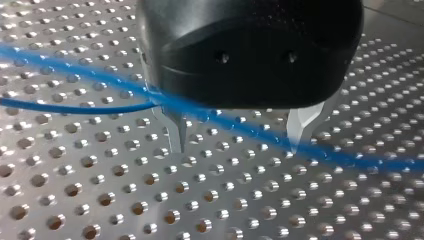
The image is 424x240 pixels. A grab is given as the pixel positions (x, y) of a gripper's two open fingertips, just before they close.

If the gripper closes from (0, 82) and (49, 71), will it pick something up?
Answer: No

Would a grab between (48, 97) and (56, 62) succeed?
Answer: Yes

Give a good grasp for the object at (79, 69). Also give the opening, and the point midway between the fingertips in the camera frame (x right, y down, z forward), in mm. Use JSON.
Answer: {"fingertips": [[50, 104], [64, 57]], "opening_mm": 46, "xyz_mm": [-110, -33, 214]}

